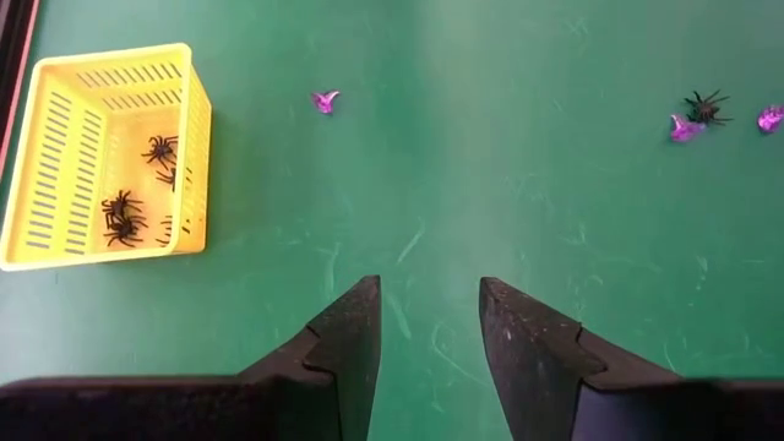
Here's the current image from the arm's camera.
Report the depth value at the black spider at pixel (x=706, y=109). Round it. Estimated at 0.30 meters.
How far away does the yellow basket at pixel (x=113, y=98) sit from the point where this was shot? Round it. Its depth is about 0.31 meters.
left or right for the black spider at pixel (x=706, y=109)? For the black spider at pixel (x=706, y=109), it's right.
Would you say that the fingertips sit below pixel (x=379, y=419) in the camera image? No.
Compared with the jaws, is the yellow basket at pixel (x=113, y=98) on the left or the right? Left for the yellow basket at pixel (x=113, y=98).
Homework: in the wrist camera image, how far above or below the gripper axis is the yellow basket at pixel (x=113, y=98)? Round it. You need 0.04 meters up.
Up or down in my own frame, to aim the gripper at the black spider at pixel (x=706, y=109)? You'd move up.
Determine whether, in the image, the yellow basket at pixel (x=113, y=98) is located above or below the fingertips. In the image, the yellow basket at pixel (x=113, y=98) is above the fingertips.
